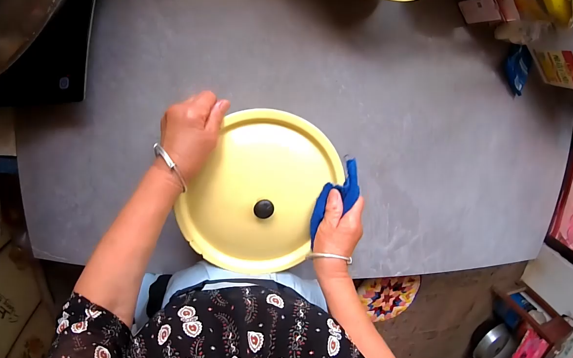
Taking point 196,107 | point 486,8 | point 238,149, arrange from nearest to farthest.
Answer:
point 196,107, point 238,149, point 486,8

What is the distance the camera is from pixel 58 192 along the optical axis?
44.1cm

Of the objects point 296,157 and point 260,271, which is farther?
point 260,271

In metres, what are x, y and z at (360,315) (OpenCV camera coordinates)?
(0.101, 0.178, 0.360)

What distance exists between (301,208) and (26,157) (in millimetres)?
506

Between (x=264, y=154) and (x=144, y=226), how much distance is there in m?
0.168

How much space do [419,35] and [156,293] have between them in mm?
650

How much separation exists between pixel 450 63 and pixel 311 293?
1.698 ft

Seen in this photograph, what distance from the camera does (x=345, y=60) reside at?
1.560 ft

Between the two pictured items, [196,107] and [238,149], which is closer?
[196,107]

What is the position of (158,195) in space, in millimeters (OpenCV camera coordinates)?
(-137, 17, 302)

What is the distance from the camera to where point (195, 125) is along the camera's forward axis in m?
0.310

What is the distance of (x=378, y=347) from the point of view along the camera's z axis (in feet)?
1.135

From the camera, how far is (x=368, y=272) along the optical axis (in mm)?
620

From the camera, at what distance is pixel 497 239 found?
70.6cm

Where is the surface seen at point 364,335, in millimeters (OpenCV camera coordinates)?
(106, 201, 347)

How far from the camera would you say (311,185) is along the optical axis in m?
0.403

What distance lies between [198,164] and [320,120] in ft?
0.791

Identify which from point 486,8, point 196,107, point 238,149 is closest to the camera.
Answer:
point 196,107

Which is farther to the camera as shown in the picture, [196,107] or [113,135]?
[113,135]

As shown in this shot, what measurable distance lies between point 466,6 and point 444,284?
1.829 metres

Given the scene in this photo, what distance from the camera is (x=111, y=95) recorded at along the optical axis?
0.417m

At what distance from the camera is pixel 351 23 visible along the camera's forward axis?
46.0 cm
